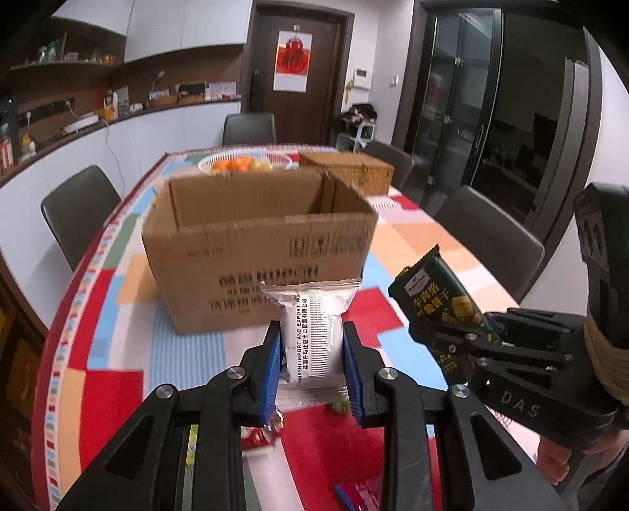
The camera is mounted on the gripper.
more distant: pixel (207, 274) or pixel (463, 188) = pixel (463, 188)
pixel (249, 346) depth (from camera) = 0.9 feet
pixel (400, 119) distance to camera = 5.3 feet
